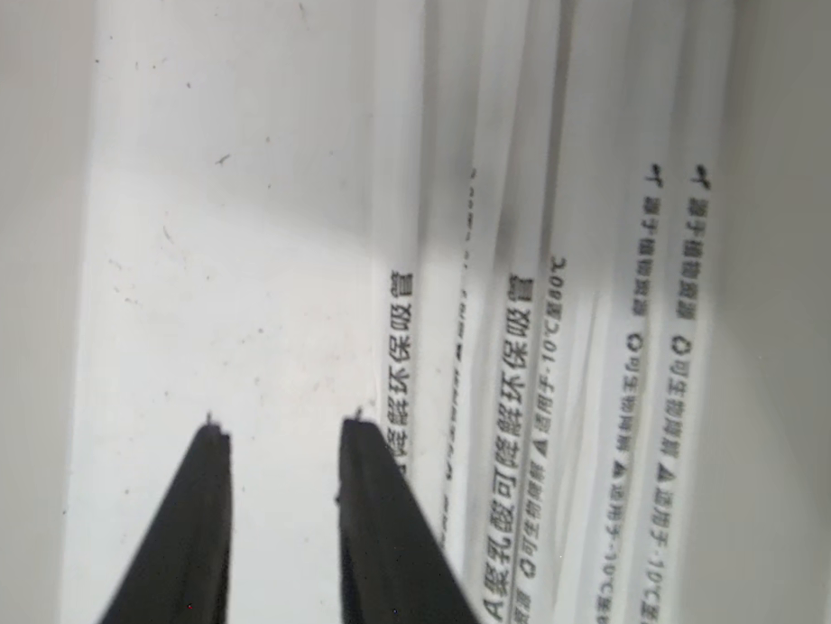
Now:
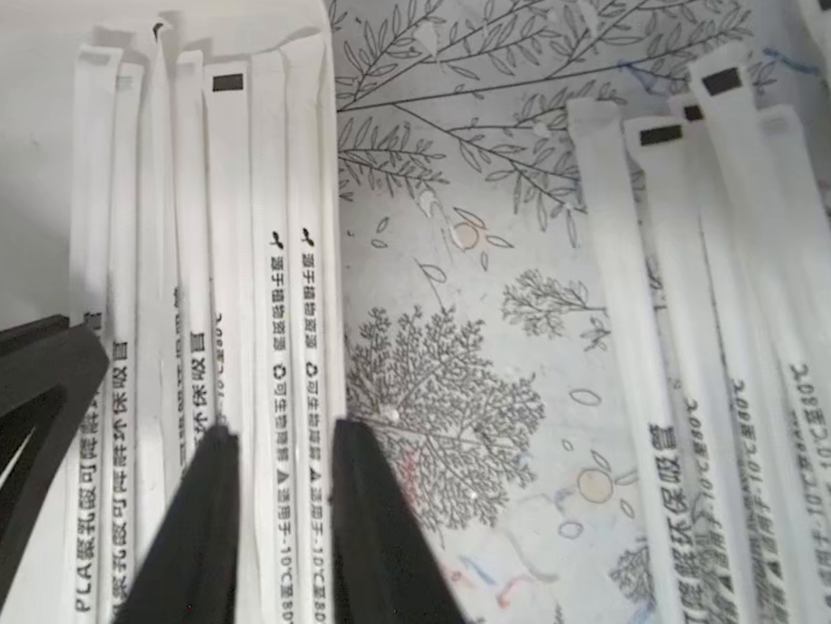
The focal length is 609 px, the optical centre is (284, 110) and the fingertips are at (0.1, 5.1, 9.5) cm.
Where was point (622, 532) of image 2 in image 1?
out of view
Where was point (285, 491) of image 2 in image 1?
[620, 487]
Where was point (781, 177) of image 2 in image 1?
out of view
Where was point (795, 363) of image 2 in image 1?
out of view
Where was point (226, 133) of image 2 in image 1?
[600, 24]
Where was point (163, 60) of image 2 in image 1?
out of view
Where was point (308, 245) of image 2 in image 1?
[701, 187]
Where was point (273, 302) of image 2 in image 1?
[639, 253]
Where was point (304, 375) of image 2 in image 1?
[669, 350]
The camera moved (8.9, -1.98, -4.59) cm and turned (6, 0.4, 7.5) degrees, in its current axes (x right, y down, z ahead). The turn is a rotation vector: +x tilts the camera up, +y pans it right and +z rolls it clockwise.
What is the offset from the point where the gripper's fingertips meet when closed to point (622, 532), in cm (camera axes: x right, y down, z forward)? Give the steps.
Match in image 1: out of view, so can't triangulate
Depth ≈ 16.7 cm
Right of the camera ≈ 9.3 cm
Down from the camera ≈ 10.8 cm
Offset = (right, down, depth) − fingertips = (9.3, 10.8, 16.7) − (0.1, 5.1, 9.5) = (9.2, 5.7, 7.2) cm
Between the fingers? no
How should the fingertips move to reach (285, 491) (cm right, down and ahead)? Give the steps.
Match in image 1: (620, 487)
Lens distortion: small
Corrected for the turn = (620, 487) rotated by (-6, -0.4, -7.5) degrees = (692, 528)
Disparity in x = 692 − 285 = 407 px
Pixels from centre = 692 − 284 = 408 px
Depth = (focal length × move right − pixels from centre × move ahead) / disparity = (609 × 8.9 − 408 × (-4.59)) / 407 = (5420.1 − (-1872.72)) / 407 = 7292.82 / 407 = 17.9 cm
Right of the camera ≈ 0.0 cm
Down from the camera ≈ 10.5 cm
Offset = (right, down, depth) − fingertips = (0.0, 10.5, 17.9) − (0.1, 5.1, 9.5) = (-0.1, 5.4, 8.4) cm
Between the fingers? no
